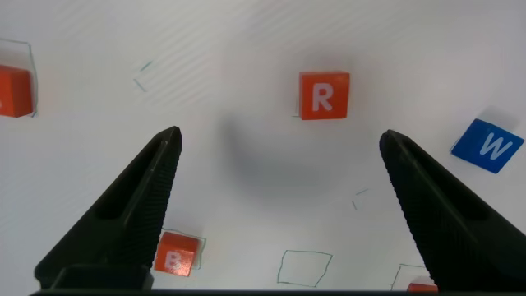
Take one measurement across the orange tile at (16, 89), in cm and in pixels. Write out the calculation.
Real size ≈ 3.1 cm
Edge pixels: (16, 68), (16, 117)
Size in the image = 117 - 68 = 49 px
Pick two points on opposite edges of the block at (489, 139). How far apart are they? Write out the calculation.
Real size ≈ 2.9 cm
Edge pixels: (477, 165), (497, 126)
Size in the image = √((497 - 477)² + (165 - 126)²) = 44 px
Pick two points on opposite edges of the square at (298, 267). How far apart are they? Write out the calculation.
Real size ≈ 4.2 cm
Edge pixels: (281, 265), (326, 271)
Size in the image = √((326 - 281)² + (271 - 265)²) = 45 px
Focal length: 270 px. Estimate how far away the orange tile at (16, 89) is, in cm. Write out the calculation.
Distance from the camera = focal length × real size / size in the image = 270 × 3.1 / 49 = 17.1 cm
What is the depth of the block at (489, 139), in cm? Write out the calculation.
Distance from the camera = focal length × real size / size in the image = 270 × 2.9 / 44 = 17.8 cm
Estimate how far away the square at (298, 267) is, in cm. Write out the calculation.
Distance from the camera = focal length × real size / size in the image = 270 × 4.2 / 45 = 25.2 cm
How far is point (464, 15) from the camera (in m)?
0.166
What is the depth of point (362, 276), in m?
0.244
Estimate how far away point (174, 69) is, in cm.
17.6
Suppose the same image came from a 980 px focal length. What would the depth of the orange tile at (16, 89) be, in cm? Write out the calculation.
Distance from the camera = focal length × real size / size in the image = 980 × 3.1 / 49 = 62.0 cm
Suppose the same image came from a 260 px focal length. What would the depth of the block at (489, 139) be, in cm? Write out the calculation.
Distance from the camera = focal length × real size / size in the image = 260 × 2.9 / 44 = 17.1 cm
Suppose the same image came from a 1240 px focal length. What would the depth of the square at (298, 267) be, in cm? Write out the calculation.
Distance from the camera = focal length × real size / size in the image = 1240 × 4.2 / 45 = 115.7 cm
